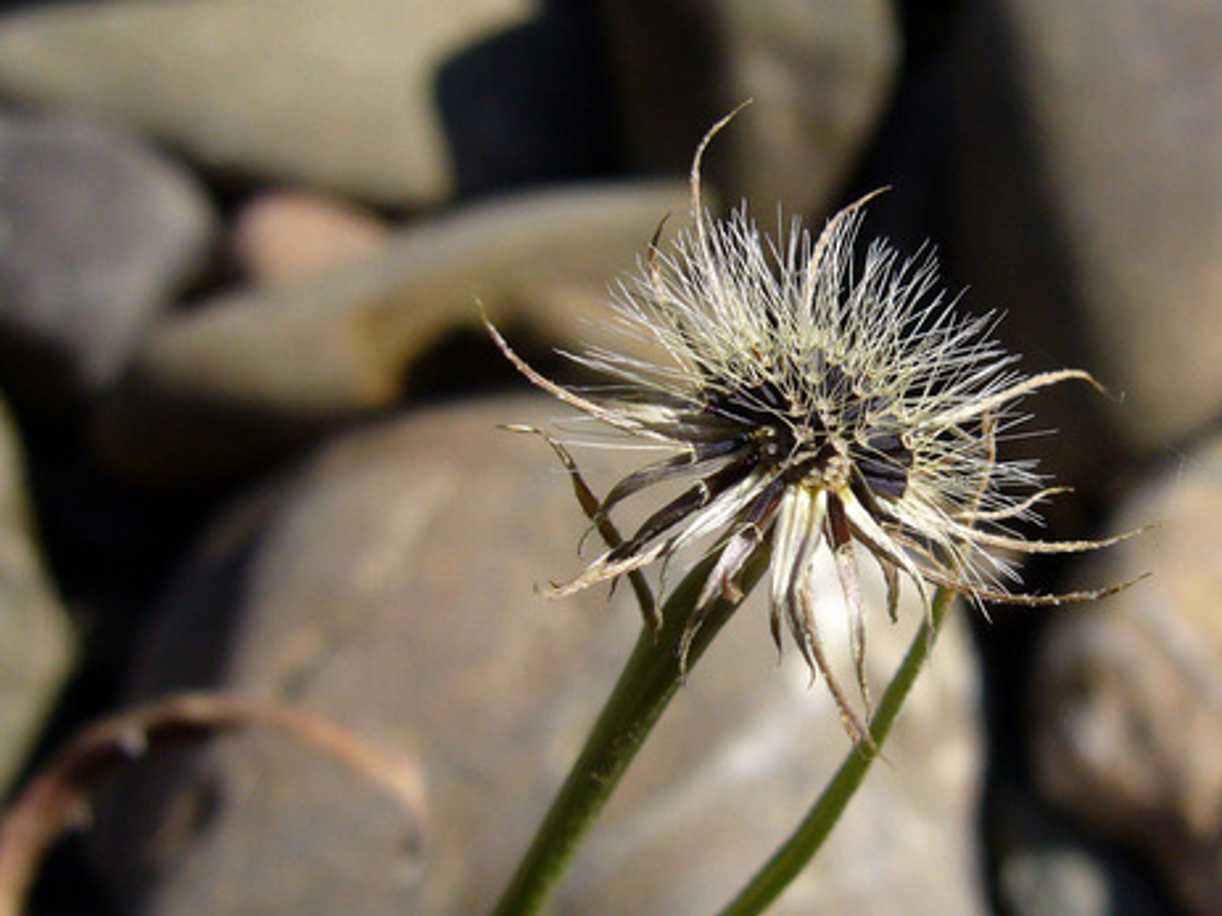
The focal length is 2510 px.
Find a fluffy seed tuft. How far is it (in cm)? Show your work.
Pixel: (811, 426)
Edges: (489, 326), (1091, 595)
Size in pixels = √((1091 - 489)² + (595 - 326)²) = 659 px
Actual size ≈ 1.9 cm
Depth = focal length × actual size / size in pixels = 2510 × 1.9 / 659 = 7.2 cm
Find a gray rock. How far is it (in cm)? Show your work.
Pixel: (365, 331)
Edges: (96, 442), (682, 194)
Size in pixels = √((682 - 96)² + (442 - 194)²) = 636 px
Actual size ≈ 4.5 cm
Depth = focal length × actual size / size in pixels = 2510 × 4.5 / 636 = 17.8 cm
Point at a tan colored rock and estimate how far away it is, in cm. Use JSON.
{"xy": [666, 851], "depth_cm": 14.4}
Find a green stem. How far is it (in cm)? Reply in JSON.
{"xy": [785, 856], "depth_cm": 7.7}
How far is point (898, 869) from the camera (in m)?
0.150
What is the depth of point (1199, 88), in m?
0.138
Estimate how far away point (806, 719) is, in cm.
14.9
